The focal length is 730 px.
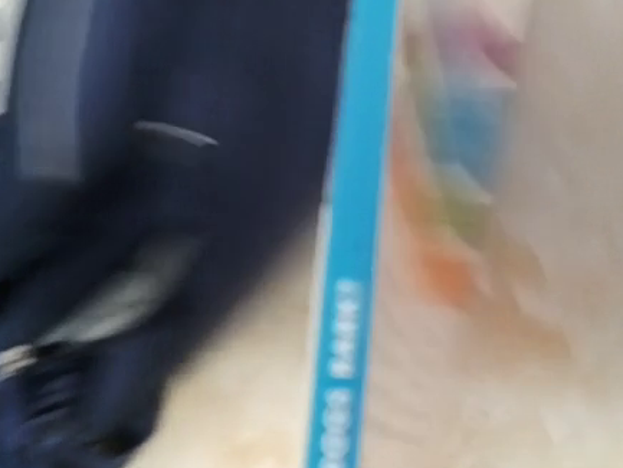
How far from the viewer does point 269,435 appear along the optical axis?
0.237m

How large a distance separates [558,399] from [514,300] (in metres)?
0.030

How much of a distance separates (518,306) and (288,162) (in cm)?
9.8

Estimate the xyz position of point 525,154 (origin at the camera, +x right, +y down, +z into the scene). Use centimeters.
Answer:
(6.3, -2.3, 21.0)

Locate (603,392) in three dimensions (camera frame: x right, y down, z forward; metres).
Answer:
(0.073, 0.040, 0.176)

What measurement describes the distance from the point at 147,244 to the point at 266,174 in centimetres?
5.2

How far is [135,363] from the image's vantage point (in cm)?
26.7

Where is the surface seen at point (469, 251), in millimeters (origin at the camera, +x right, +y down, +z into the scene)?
(46, 5, 213)

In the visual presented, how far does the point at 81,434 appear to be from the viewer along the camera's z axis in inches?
10.71

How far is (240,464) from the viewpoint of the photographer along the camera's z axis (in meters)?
0.241

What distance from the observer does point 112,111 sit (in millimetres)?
253

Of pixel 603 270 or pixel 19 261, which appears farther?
pixel 19 261

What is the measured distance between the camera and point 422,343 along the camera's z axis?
213 mm

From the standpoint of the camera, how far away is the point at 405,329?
0.717 feet

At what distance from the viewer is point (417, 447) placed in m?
0.203

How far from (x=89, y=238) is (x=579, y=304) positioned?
6.96 inches

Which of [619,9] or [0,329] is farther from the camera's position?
[0,329]

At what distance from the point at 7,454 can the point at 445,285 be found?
204 millimetres

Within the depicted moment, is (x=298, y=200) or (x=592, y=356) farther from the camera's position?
(x=298, y=200)

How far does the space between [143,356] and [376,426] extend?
0.321ft

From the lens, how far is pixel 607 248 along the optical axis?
0.612 ft
